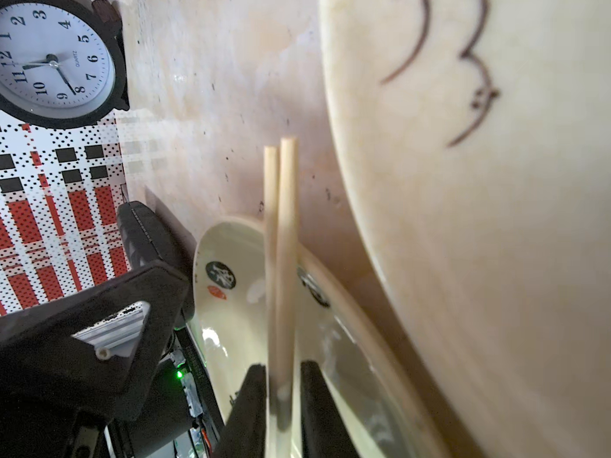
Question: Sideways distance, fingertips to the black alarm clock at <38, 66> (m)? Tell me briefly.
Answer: Close to 0.192 meters left.

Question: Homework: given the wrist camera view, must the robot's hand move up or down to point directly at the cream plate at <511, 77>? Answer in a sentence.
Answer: Shift up.

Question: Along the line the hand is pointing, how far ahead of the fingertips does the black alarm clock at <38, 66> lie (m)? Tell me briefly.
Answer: Still 0.193 meters.

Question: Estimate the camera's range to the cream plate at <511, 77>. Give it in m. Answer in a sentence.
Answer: That's 0.043 meters.

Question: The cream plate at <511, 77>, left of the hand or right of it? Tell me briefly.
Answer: Right, no doubt.

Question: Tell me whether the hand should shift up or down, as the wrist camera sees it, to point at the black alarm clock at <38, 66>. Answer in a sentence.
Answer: I'd say up.

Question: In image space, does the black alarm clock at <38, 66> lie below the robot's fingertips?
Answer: No.

